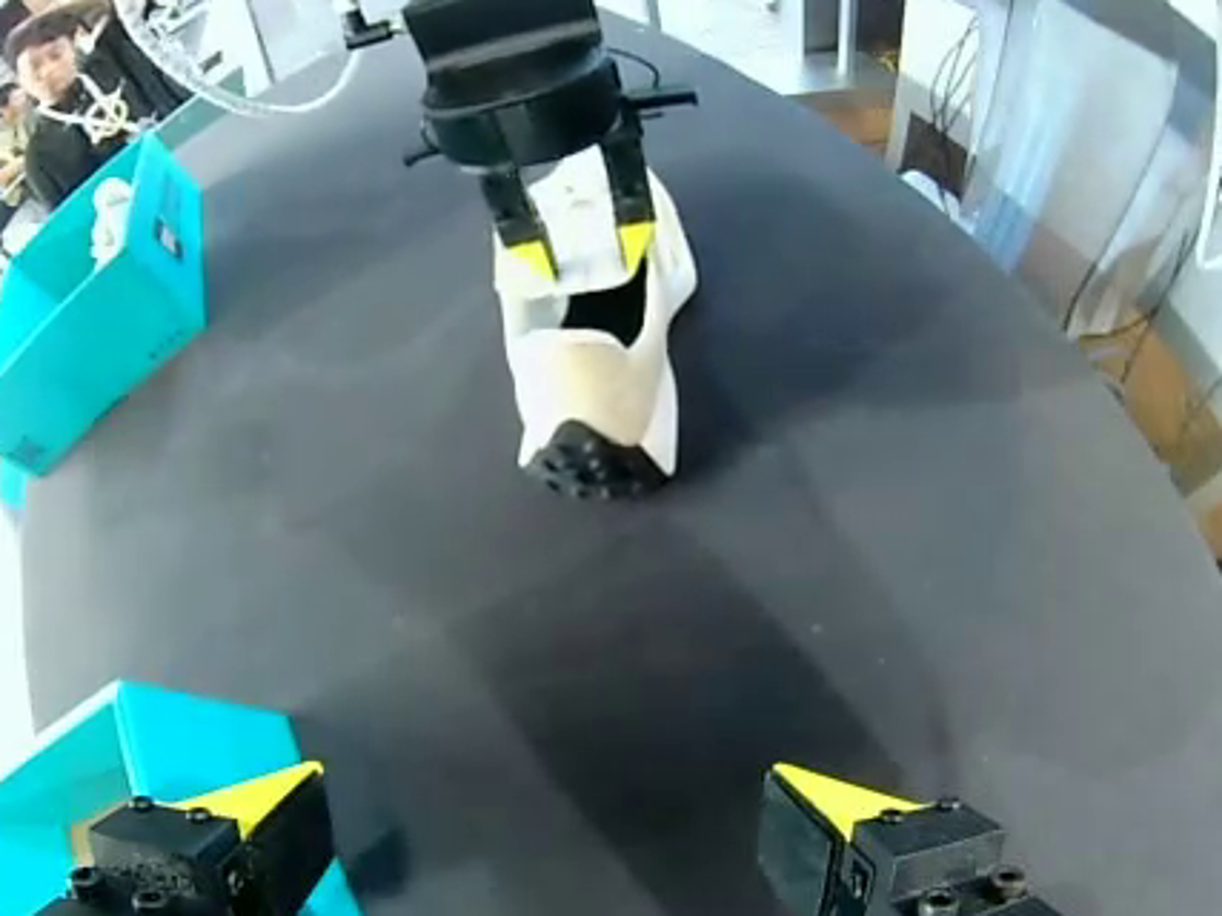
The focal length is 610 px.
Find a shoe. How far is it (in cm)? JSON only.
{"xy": [582, 353], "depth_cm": 27.7}
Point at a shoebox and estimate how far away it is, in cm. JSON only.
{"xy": [78, 333], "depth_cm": 43.3}
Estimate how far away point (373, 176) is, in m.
0.547
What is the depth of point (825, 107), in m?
1.438
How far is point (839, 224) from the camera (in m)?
0.397
